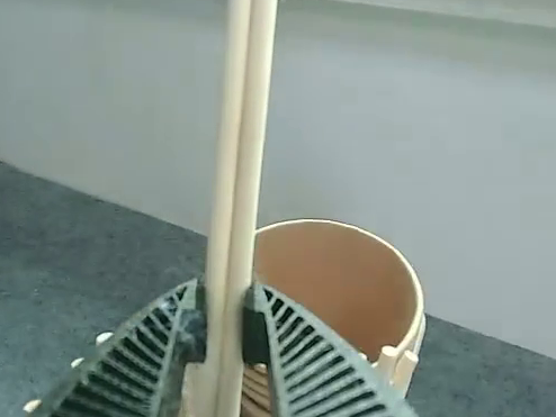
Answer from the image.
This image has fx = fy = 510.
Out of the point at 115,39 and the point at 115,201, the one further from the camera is the point at 115,201.
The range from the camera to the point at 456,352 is 41 centimeters.
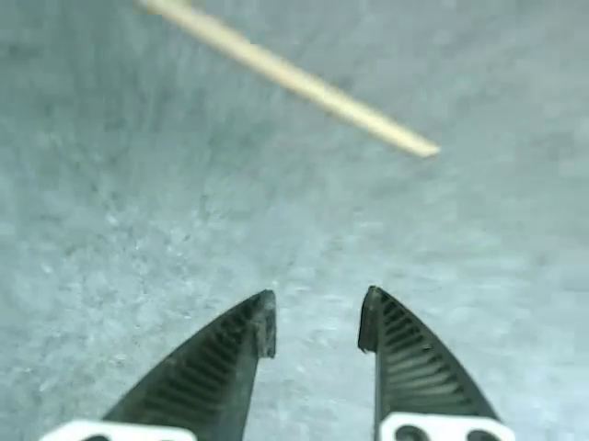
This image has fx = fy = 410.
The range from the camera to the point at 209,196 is 17 centimeters.
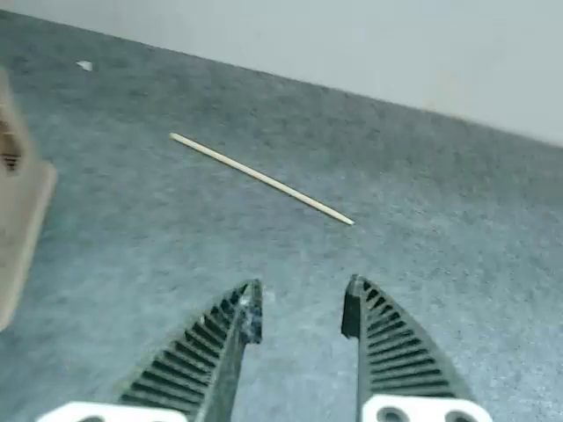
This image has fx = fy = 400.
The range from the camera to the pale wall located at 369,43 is 41 centimeters.
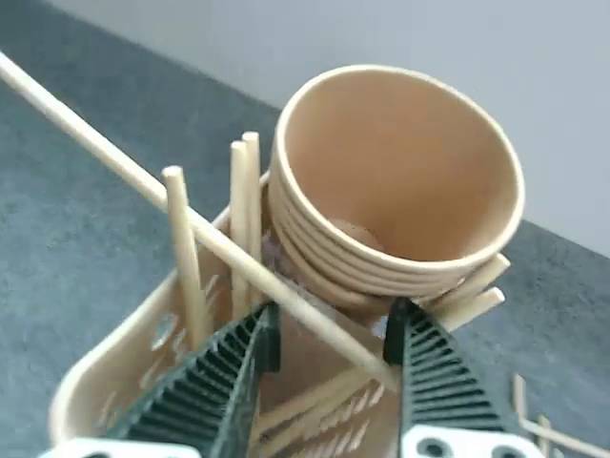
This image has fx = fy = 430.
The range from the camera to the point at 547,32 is 29 centimeters.
